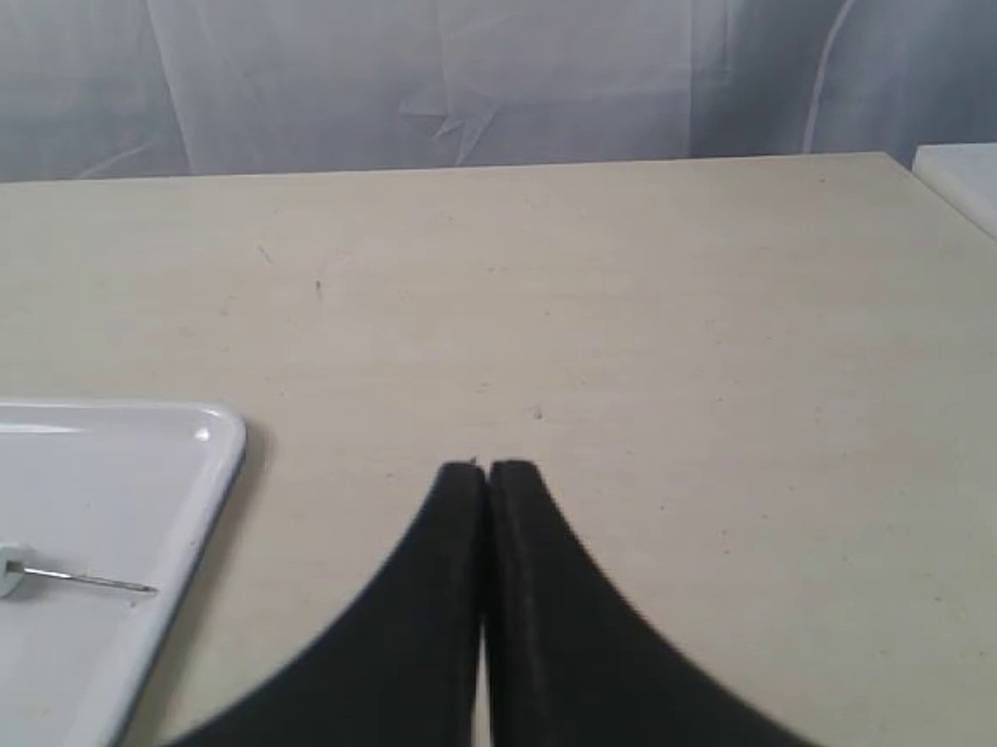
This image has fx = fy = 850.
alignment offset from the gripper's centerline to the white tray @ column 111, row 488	left 7 inches, down 6 inches
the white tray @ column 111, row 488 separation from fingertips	12 inches
